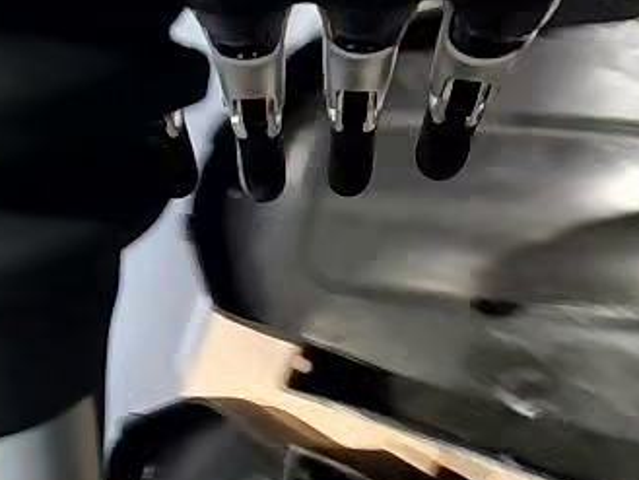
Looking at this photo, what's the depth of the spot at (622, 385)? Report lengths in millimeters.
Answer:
The range from the camera to the spot at (622, 385) is 171 mm.
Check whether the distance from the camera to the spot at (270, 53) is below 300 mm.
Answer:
Yes.
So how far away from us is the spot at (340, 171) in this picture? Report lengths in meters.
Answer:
The distance from the camera to the spot at (340, 171) is 0.165 m.
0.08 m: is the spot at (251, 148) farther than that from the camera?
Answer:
Yes.
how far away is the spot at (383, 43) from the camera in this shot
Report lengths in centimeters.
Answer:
The camera sees the spot at (383, 43) at a depth of 13.0 cm.
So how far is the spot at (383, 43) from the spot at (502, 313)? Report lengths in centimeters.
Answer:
The distance from the spot at (383, 43) to the spot at (502, 313) is 10.8 cm.
